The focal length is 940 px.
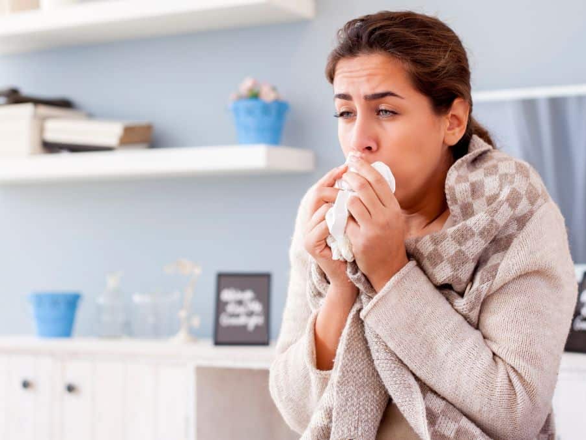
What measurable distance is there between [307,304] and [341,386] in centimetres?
22

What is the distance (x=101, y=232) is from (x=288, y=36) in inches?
38.7

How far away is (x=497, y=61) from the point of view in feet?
8.90

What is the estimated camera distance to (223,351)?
8.64 ft

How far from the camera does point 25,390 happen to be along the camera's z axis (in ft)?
9.71

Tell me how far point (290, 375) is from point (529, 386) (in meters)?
0.38

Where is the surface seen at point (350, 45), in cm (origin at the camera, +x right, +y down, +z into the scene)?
(9, -27, 143)

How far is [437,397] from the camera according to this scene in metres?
1.30

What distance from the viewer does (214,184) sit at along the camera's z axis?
3.16 m

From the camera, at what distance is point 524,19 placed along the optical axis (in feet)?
8.79

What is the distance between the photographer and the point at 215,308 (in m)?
2.83

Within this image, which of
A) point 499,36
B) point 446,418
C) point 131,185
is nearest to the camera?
point 446,418

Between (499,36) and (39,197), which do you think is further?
(39,197)

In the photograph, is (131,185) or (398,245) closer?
(398,245)

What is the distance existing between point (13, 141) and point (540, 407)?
7.89 ft

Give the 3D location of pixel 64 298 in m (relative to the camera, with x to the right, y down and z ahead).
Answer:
(-0.76, 0.26, 3.16)

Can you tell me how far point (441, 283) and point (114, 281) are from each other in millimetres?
2008

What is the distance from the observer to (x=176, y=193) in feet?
10.6

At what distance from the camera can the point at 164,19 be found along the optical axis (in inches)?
119

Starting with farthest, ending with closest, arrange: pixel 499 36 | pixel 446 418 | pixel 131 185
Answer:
pixel 131 185
pixel 499 36
pixel 446 418

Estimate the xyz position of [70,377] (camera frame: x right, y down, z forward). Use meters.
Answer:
(-0.68, 0.48, 2.89)

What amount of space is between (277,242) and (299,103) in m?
0.45
